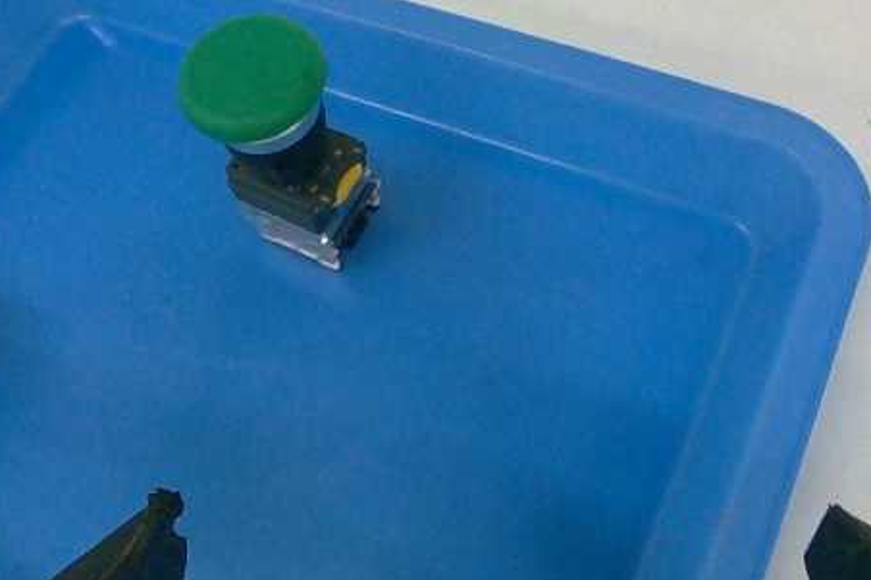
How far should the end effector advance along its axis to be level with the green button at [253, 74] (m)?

0.127

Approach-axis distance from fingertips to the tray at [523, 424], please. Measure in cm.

11.6

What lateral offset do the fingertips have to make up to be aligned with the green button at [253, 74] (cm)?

5.5 left

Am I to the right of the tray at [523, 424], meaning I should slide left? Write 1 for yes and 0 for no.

0

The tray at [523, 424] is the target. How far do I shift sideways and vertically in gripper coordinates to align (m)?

0.018 right, then 0.063 down

